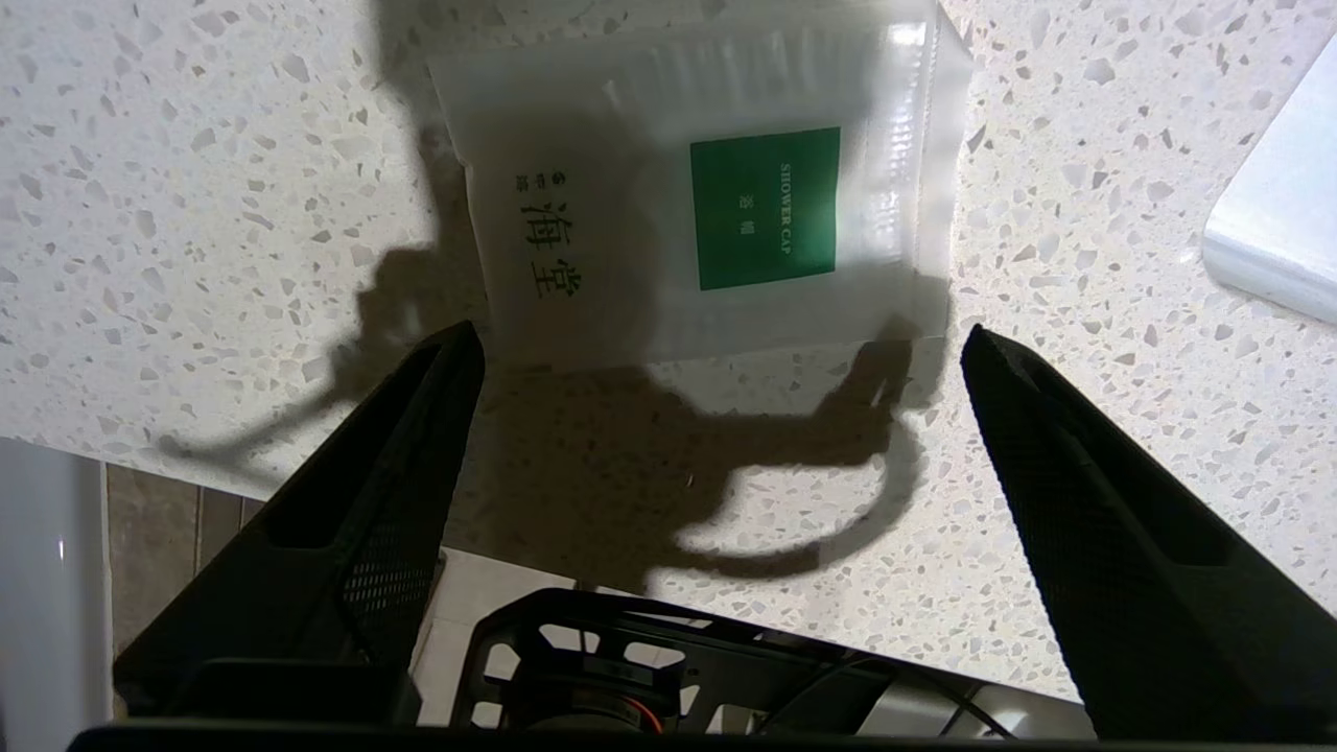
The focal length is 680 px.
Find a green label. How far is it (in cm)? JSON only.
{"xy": [764, 175], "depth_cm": 13.4}
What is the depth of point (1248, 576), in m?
0.082
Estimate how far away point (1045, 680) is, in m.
0.208
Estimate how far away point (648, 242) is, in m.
0.141
